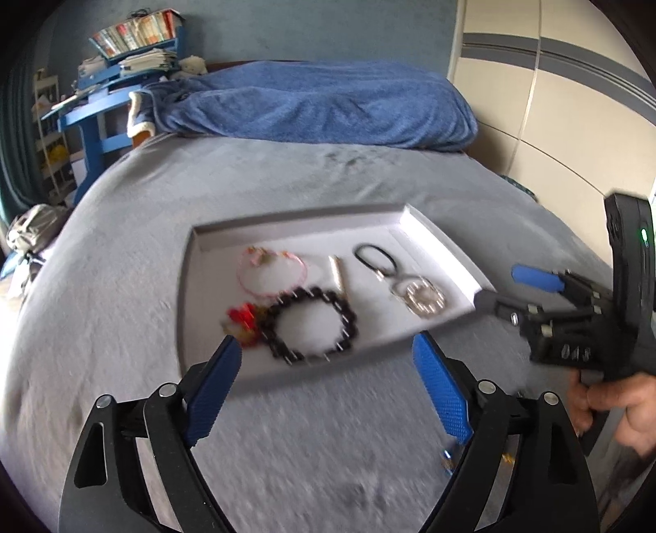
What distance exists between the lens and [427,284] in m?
0.258

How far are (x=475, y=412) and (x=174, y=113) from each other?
101.1 cm

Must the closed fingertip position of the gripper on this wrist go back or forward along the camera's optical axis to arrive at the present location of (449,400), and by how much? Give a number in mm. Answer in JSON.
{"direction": "back", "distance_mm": 58}

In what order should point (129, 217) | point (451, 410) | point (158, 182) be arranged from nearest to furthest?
point (451, 410) → point (129, 217) → point (158, 182)

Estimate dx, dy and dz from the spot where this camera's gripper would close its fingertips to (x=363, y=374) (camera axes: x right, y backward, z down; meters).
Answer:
(0.028, -0.055, 0.047)

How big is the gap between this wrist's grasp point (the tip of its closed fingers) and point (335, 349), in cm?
7.5

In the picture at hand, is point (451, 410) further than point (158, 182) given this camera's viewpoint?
No

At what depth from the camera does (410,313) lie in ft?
0.778

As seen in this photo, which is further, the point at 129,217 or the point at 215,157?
the point at 215,157

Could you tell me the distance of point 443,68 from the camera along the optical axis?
1343mm

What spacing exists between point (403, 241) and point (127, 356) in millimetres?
346

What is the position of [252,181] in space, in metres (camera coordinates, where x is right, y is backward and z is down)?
(-0.143, -0.444, -0.170)

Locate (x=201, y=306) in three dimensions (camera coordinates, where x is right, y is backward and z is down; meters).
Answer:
(-0.119, -0.215, 0.033)

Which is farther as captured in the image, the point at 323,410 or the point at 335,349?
the point at 335,349

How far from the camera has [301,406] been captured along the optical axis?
0.533ft

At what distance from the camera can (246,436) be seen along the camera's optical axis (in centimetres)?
13.9

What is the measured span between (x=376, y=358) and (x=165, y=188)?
47.8cm

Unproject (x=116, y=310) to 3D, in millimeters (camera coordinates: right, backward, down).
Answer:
(-221, -192, 42)

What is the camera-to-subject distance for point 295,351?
0.196 m

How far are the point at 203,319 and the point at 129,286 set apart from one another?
114 millimetres

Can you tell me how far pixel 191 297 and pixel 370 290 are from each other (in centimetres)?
17.4

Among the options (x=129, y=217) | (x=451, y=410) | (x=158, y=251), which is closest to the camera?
(x=451, y=410)

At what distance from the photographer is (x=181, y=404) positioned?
63 millimetres

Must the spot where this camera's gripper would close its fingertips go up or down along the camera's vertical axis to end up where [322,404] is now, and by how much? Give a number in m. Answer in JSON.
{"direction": "down", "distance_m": 0.062}

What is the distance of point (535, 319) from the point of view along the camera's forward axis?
11.5cm

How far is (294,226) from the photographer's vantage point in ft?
0.993

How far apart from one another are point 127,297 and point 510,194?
93.0 centimetres
